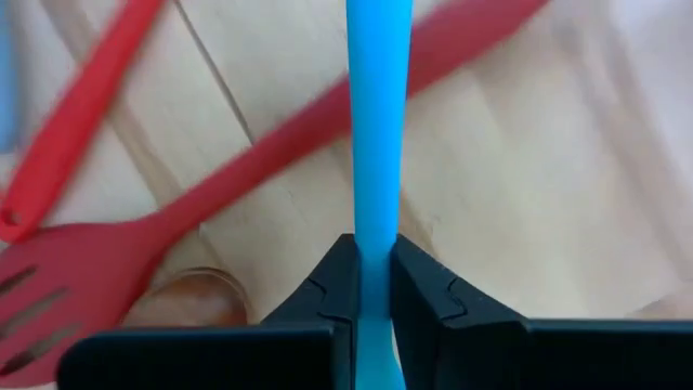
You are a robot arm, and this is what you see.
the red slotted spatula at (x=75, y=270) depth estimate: 129 millimeters
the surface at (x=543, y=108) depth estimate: 137 millimeters
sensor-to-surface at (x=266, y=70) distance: 134 millimeters
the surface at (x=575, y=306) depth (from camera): 143 millimeters
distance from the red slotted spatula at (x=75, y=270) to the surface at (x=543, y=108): 188 millimeters
